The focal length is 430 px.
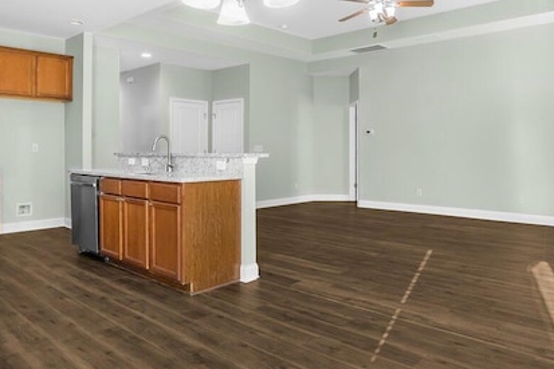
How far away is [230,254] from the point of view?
3.66 metres

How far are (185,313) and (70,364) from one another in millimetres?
831

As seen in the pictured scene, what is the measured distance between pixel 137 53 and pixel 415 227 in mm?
5173

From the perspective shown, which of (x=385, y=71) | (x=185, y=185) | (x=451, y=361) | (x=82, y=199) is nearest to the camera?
(x=451, y=361)

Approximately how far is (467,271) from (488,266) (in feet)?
1.06

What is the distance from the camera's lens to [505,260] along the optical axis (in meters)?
4.33

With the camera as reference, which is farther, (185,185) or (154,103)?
(154,103)

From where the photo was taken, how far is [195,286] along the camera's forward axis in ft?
11.2

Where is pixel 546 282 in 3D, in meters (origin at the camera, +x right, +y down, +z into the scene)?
(2.23, 0.80, 3.66)

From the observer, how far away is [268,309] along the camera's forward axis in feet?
10.1

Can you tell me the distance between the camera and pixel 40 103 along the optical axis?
5.90m

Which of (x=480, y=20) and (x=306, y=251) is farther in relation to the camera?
(x=480, y=20)

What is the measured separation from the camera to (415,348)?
8.21 feet

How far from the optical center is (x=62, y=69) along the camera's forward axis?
228 inches

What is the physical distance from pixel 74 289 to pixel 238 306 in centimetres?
139

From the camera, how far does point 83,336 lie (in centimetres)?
264

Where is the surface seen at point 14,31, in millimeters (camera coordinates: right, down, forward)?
(-3512, -2045, 5548)

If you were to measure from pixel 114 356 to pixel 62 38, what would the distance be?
17.0 ft

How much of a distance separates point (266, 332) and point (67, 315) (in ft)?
4.47

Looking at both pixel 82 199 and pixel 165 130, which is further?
pixel 165 130

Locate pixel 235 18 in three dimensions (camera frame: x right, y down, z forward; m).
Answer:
(-0.23, -0.93, 2.32)

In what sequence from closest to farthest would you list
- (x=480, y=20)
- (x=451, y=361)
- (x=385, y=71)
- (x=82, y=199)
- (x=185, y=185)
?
(x=451, y=361)
(x=185, y=185)
(x=82, y=199)
(x=480, y=20)
(x=385, y=71)

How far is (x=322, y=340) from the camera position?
260 centimetres
